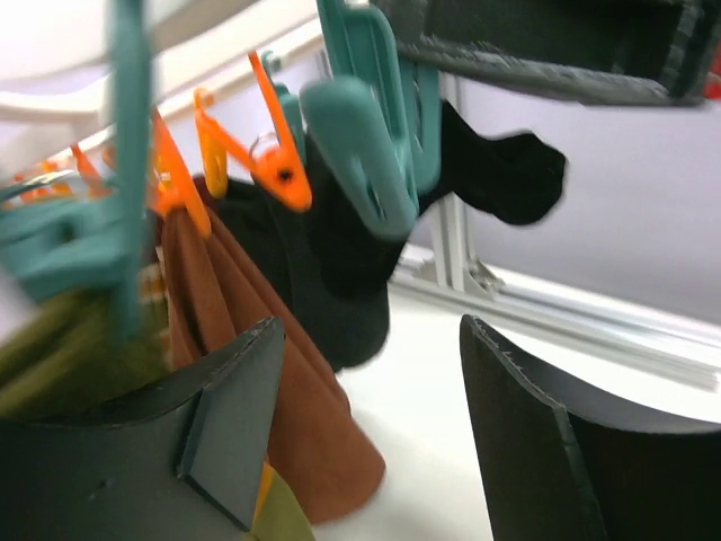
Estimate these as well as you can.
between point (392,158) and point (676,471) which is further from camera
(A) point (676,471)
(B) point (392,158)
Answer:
(B)
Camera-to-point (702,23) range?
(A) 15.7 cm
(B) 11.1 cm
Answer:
(B)
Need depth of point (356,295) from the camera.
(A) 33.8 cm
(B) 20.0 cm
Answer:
(A)
